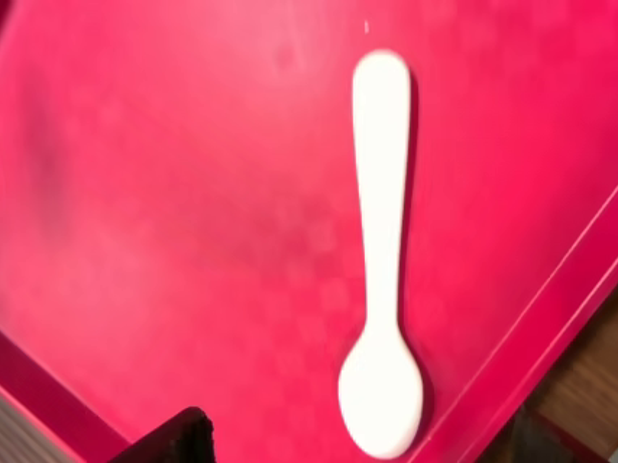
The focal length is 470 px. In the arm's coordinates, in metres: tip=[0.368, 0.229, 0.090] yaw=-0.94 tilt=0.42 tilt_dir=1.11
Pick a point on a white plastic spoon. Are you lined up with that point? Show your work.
White plastic spoon: pixel (382, 275)
Where the gripper would land: (409, 332)
Gap right in the image ≈ -0.009 m
Gap up in the image ≈ 0.023 m
Image right, in the arm's axes = (cos(yaw), sin(yaw)) = (cos(-0.94), sin(-0.94)) = (0.590, -0.808)
Image up, in the arm's axes = (-sin(yaw), cos(yaw)) = (0.808, 0.590)
Move = gap right × image right + gap up × image up = -0.009 × (0.590, -0.808) + 0.023 × (0.808, 0.590) = (0.013, 0.021) m
Goal = tip + move = (0.368, 0.229) + (0.013, 0.021) = (0.381, 0.250) m
Distance to move = √(0.013² + 0.021²) = 0.025 m
Lined up (within 0.02 m)? 0.025 ≥ 0.02, so no
